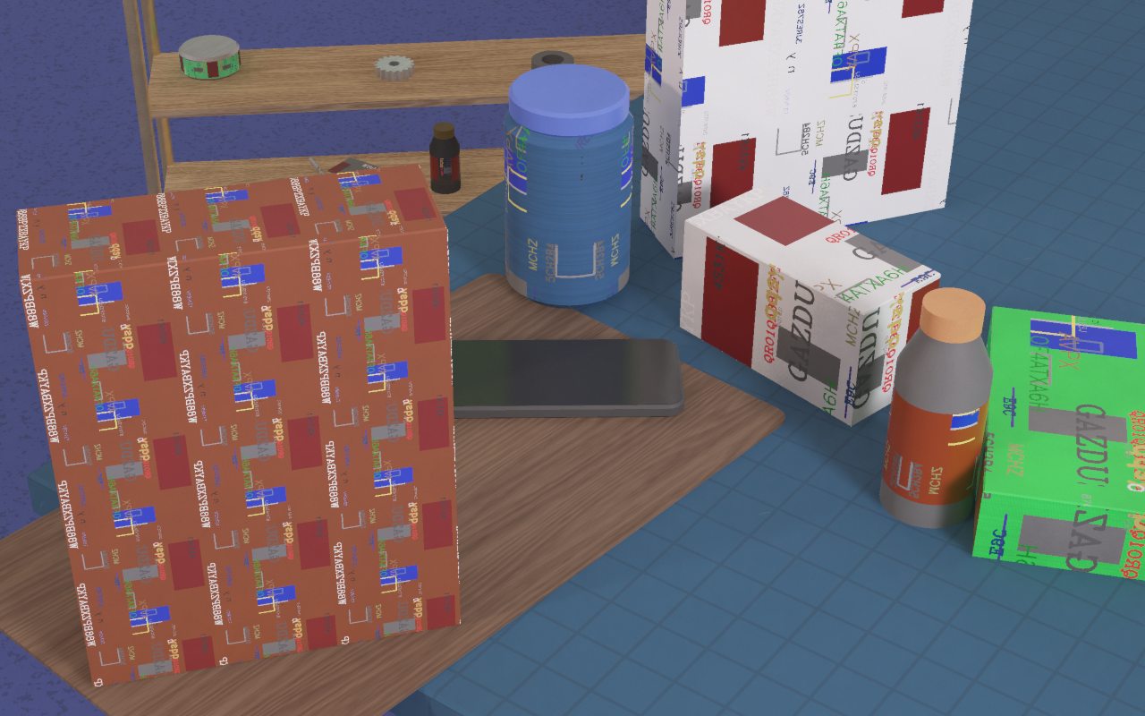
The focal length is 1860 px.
Estimate the camera's range to the phone seen at 566,379. Tell me briefly.
Answer: About 1.034 metres.
Which one is farther, camera-wise: the box seen at 248,415 or the surface at 461,276? Answer in a sentence.
Answer: The more distant is the surface at 461,276.
For this photo, is the surface at 263,172 or the jar seen at 568,185 closer to the camera? Answer in a sentence.
Answer: That would be the jar seen at 568,185.
